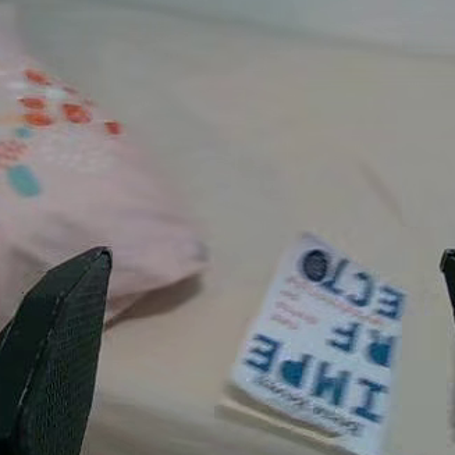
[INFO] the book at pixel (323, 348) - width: 14 cm
